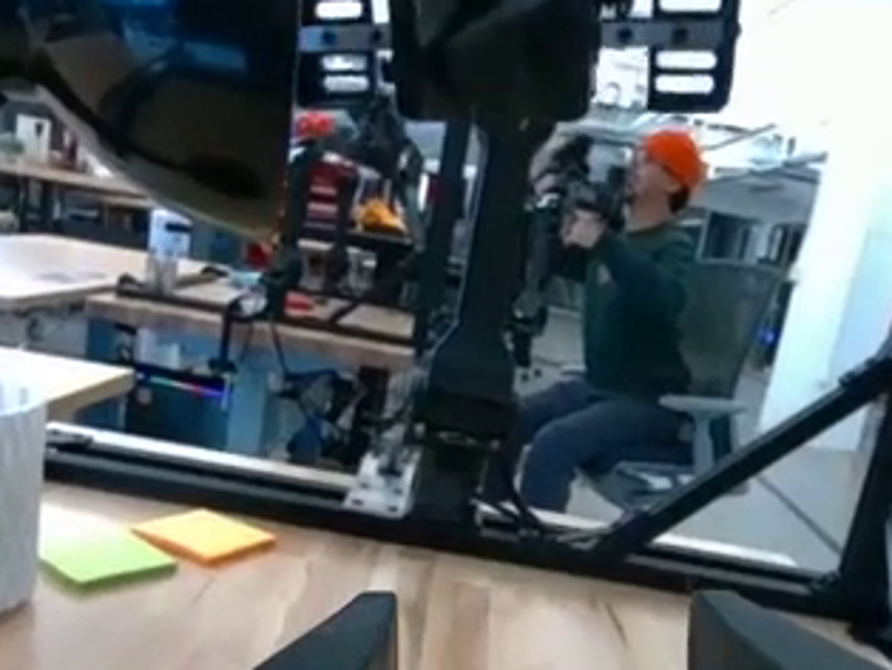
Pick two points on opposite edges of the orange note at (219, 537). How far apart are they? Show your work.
Physical size: about 9.5 cm
Opposite edges: (143, 537), (274, 537)
Apparent size = 274 - 143 = 131 px
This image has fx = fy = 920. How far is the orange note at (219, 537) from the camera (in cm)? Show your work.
Depth = focal length * physical size / apparent size = 920 * 9.5 / 131 = 66.7 cm
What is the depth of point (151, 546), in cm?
65.2
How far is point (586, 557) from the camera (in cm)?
77.0
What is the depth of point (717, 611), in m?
0.10
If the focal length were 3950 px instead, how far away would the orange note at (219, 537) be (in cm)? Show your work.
Depth = focal length * physical size / apparent size = 3950 * 9.5 / 131 = 286.5 cm
